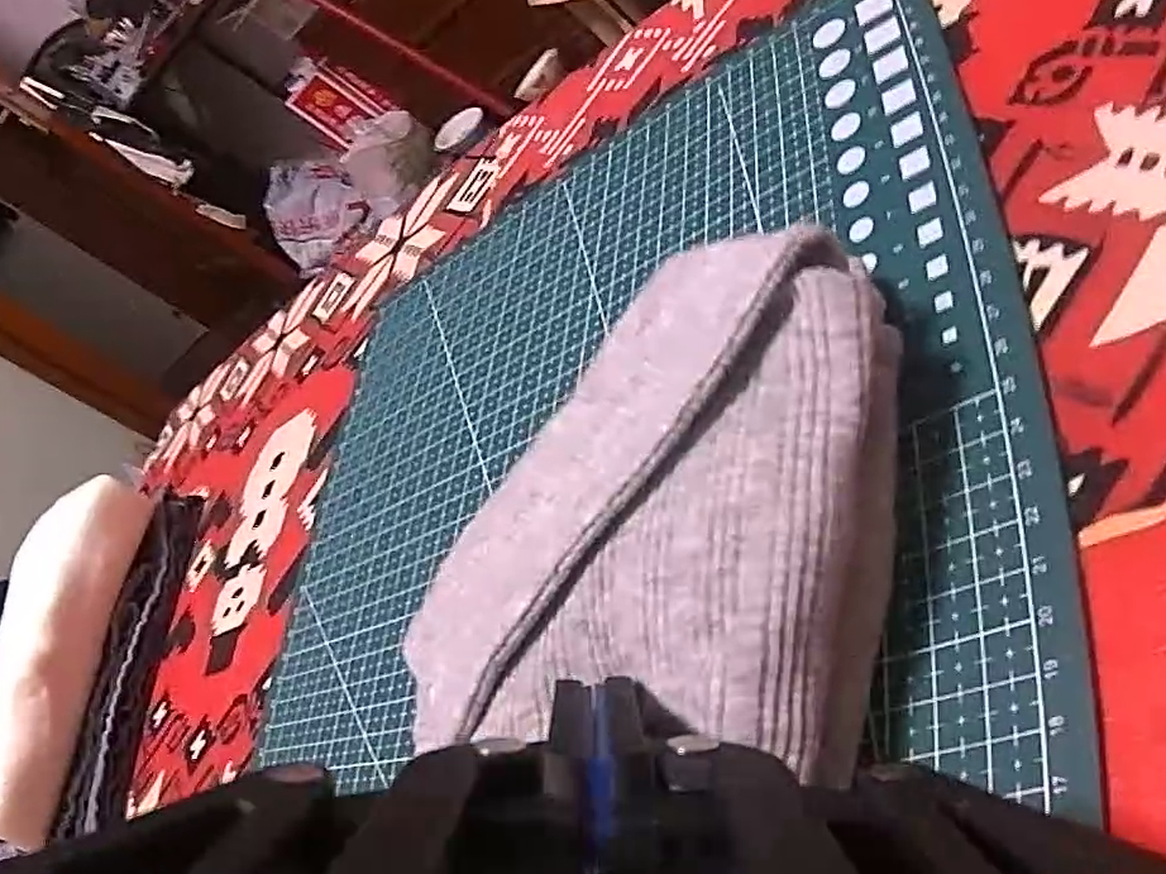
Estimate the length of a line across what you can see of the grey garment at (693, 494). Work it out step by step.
True span ≈ 7.5 cm
Endpoints: (505, 480), (892, 510)
Apparent span = √((892 − 505)² + (510 − 480)²) = 388 px
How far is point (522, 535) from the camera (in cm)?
17.5
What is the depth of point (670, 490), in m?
0.166
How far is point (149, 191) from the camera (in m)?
2.010
